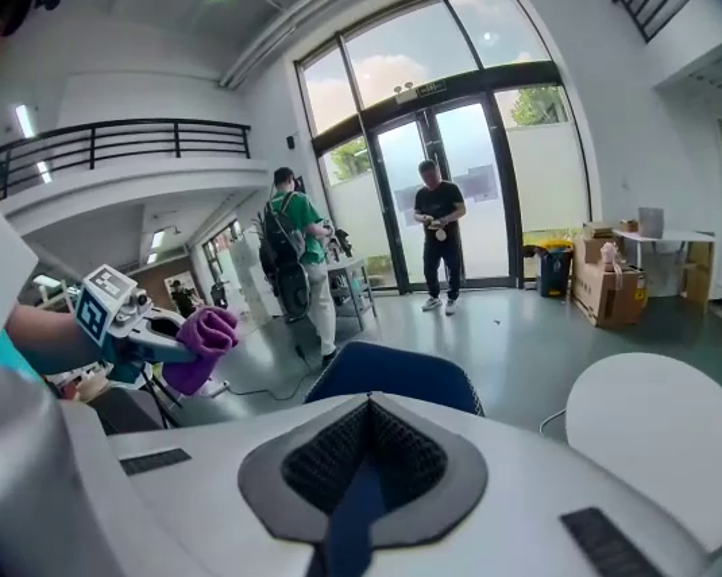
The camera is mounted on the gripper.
How far into the scene is pixel <224, 184>, counting from the camera? Looks like 2.52 m.
What depth would a depth sensor at the camera report for pixel <240, 167>? Approximately 2.64 m.
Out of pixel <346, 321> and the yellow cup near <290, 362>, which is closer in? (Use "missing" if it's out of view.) missing
From the camera's point of view, which is nearer: the chair near <394, 376> or pixel <195, 387>? (Use "missing" if it's out of view.) Going with pixel <195, 387>.
